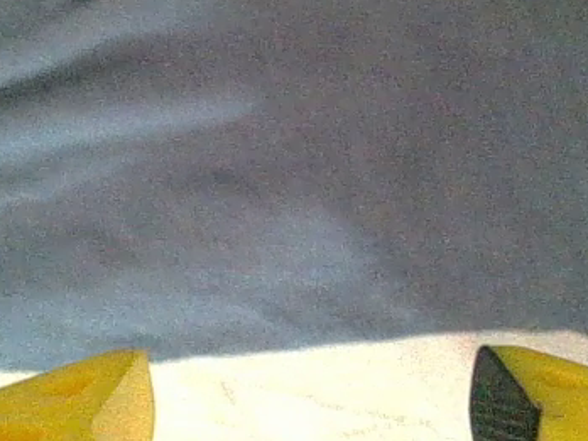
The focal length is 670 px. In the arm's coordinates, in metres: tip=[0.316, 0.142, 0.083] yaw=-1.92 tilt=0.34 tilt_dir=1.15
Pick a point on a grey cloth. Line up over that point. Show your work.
Grey cloth: pixel (191, 41)
Going straight down, the gripper lands at: (412, 159)
Gap right in the picture ≈ -0.054 m
Gap up in the picture ≈ 0.024 m
Picture right, in the arm's axes = (cos(yaw), sin(yaw)) = (cos(-1.92), sin(-1.92)) = (-0.342, -0.940)
Picture up, in the arm's axes = (-sin(yaw), cos(yaw)) = (0.940, -0.342)
Move = gap right × picture right + gap up × picture up = -0.054 × (-0.342, -0.940) + 0.024 × (0.940, -0.342) = (0.041, 0.043) m
Goal = tip + move = (0.316, 0.142) + (0.041, 0.043) = (0.357, 0.185) m
Length of the move = √(0.041² + 0.043²) = 0.059 m
Lined up already (within 0.02 m)? 0.059 ≥ 0.02, so no
